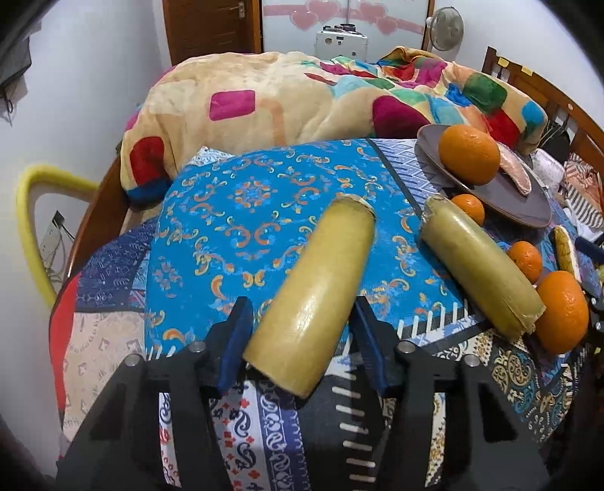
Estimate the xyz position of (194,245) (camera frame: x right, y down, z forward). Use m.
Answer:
(-0.077, 0.001, 0.152)

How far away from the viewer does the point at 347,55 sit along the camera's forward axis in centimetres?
117.9

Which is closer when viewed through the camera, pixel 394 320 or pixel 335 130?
pixel 394 320

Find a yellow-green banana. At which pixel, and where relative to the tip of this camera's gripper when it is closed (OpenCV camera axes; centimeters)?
(313, 287), offset (0.5, -1.6, -3.1)

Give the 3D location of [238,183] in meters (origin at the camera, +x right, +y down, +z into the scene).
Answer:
(-0.056, -0.052, 0.190)

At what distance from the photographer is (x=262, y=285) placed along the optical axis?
133mm

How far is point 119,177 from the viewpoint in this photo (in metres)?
0.39

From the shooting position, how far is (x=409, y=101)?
0.43 m

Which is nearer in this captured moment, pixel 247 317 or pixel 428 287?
pixel 247 317

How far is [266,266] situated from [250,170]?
0.10 meters

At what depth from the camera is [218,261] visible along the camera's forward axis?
5.63 inches

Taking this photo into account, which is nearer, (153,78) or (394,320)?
(394,320)

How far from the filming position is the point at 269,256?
0.480 feet

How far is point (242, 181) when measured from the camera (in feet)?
0.63

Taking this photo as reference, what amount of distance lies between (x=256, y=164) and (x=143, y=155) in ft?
1.21

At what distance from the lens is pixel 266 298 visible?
0.420ft

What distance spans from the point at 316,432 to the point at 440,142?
0.24 meters

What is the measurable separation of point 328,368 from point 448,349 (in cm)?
7.0
